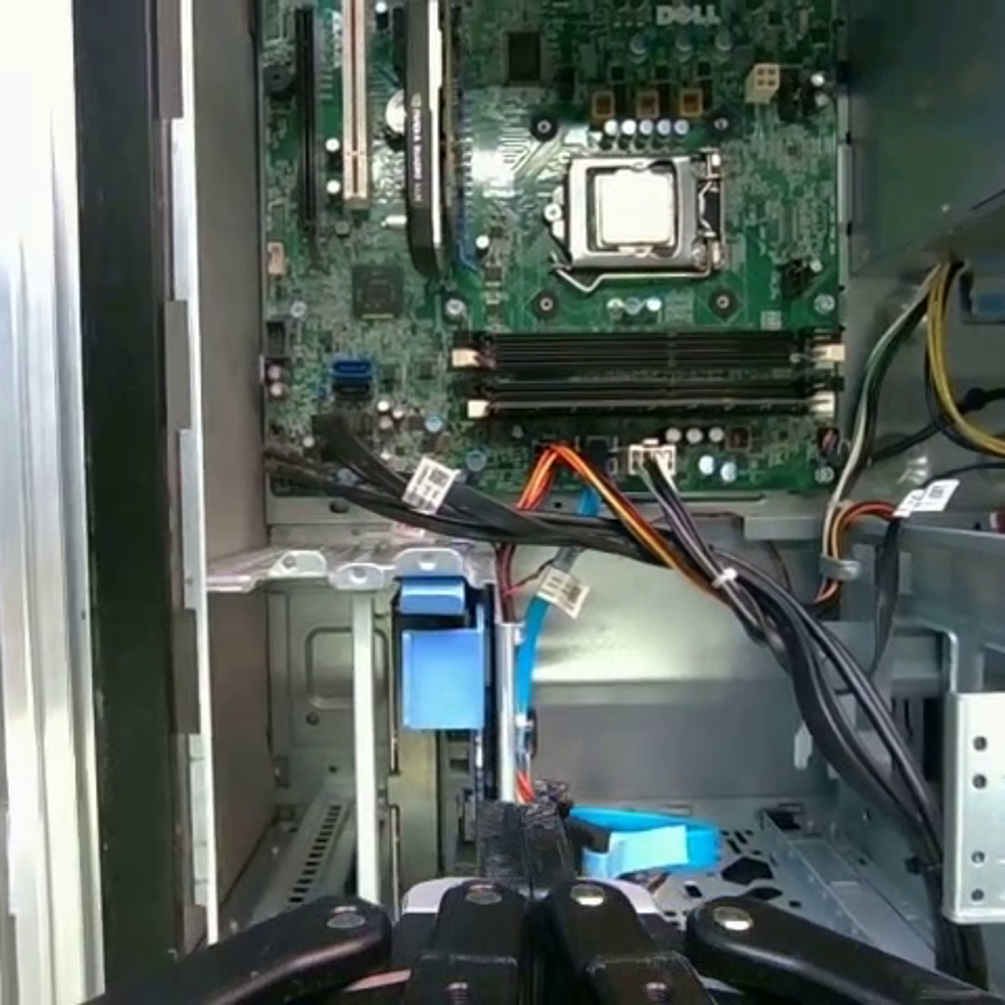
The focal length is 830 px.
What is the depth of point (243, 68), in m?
0.335
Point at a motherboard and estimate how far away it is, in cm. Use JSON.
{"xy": [549, 214], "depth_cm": 34.8}
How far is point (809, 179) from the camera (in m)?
0.349
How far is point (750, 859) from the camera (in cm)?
33.8
